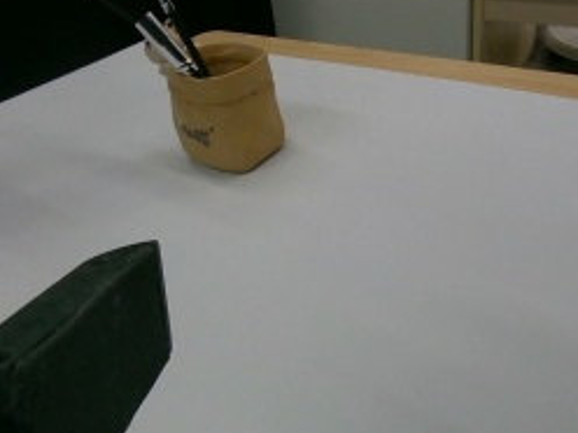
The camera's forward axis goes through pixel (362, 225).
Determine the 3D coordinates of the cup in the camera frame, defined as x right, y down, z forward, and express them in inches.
[-3.7, -3.3, 13.8]
